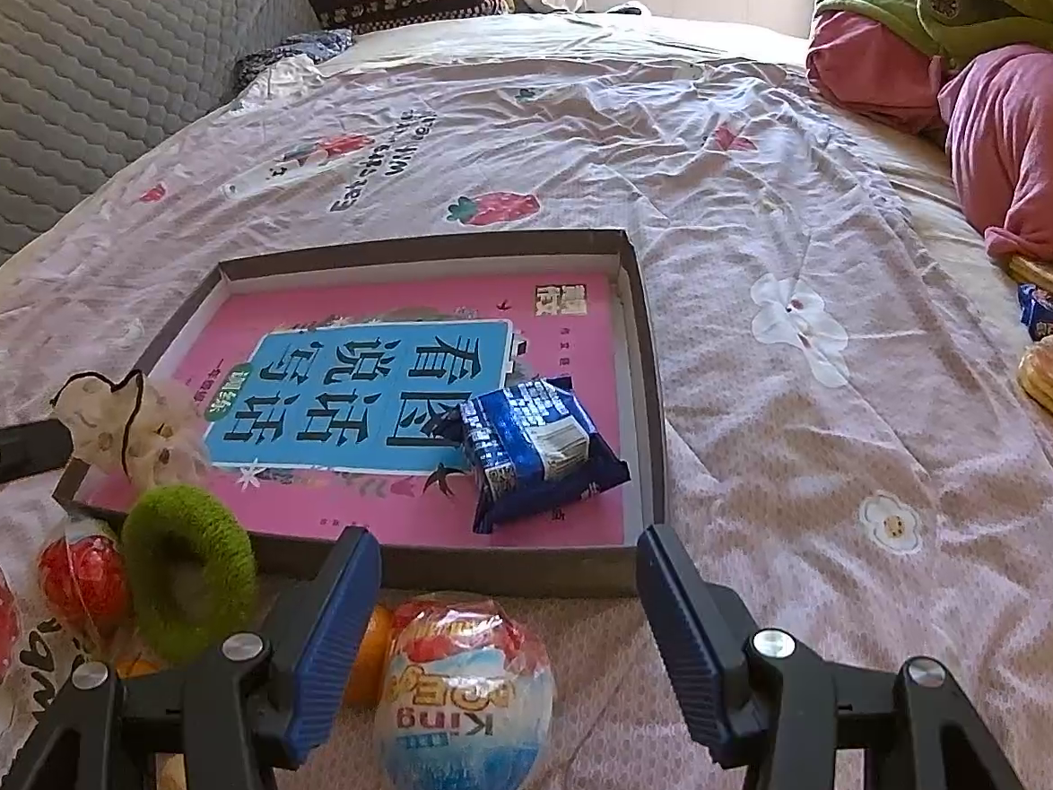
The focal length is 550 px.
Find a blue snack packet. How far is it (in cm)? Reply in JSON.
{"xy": [529, 441], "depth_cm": 21.7}
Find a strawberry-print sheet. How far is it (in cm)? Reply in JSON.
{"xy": [864, 473], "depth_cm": 22.2}
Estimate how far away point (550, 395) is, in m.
0.239
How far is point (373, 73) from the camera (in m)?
0.803
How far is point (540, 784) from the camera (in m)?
0.147
